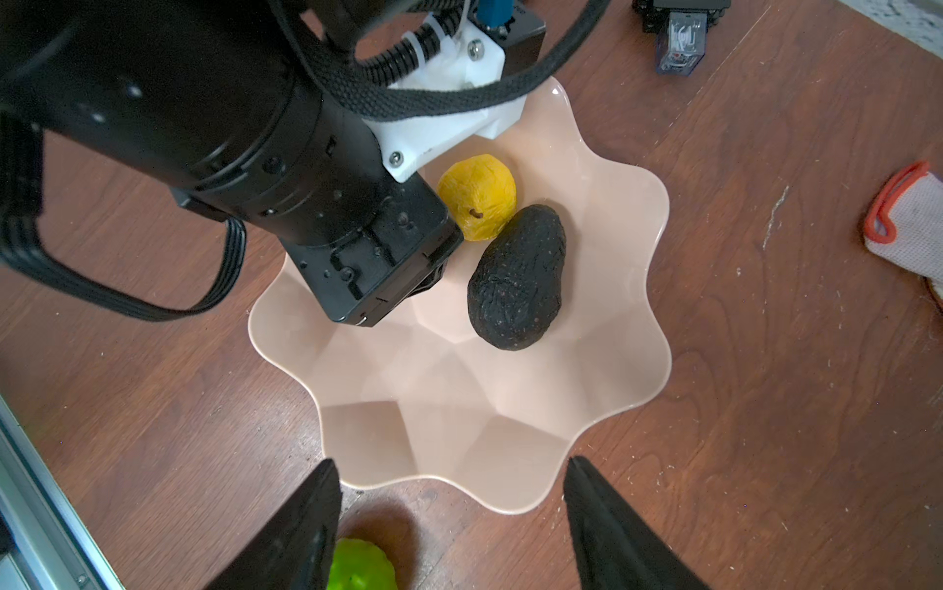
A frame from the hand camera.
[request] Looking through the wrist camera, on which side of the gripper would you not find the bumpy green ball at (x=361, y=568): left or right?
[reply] right
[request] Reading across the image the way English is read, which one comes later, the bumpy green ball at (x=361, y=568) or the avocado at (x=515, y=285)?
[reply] the avocado
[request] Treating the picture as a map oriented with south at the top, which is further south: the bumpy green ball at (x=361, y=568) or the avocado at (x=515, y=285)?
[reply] the avocado
